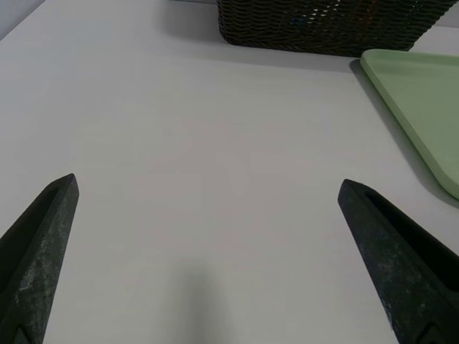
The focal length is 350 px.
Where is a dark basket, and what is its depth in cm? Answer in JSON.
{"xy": [342, 28], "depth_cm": 40.4}
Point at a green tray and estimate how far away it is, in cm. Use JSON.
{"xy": [456, 97], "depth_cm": 37.6}
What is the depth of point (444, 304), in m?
0.072
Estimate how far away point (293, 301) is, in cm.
19.4
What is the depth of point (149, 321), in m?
0.182
